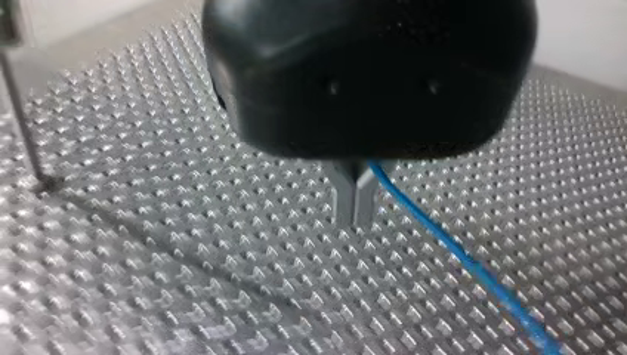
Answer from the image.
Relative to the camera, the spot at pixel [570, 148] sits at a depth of 484 mm.
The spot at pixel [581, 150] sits 486 mm from the camera.
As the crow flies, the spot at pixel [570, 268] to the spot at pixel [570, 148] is 189 mm.
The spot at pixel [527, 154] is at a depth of 460 mm.
